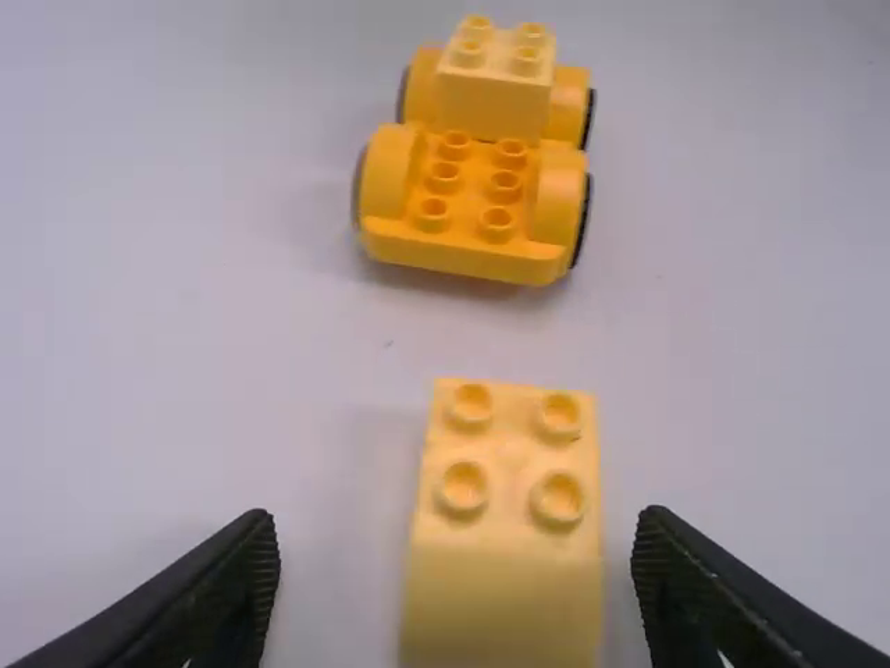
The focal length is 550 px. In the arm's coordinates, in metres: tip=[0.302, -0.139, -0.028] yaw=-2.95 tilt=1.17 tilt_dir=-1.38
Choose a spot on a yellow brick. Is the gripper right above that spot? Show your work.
Yellow brick: at (495, 81)
Going straight down, the gripper lands at: (459, 536)
Offset right in the image ≈ 0.011 m
Offset up in the image ≈ 0.116 m
Image right, in the arm's axes = (cos(yaw), sin(yaw)) = (cos(-2.95), sin(-2.95)) = (-0.982, -0.190)
Image up, in the arm's axes = (-sin(yaw), cos(yaw)) = (0.190, -0.982)
Move = offset right × image right + offset up × image up = 0.011 × (-0.982, -0.190) + 0.116 × (0.190, -0.982) = (0.011, -0.116) m
Goal = tip + move = (0.302, -0.139) + (0.011, -0.116) = (0.313, -0.255) m
Distance to move = √(0.011² + (-0.116)²) = 0.117 m
Lined up (within 0.02 m)? 0.117 ≥ 0.02, so no
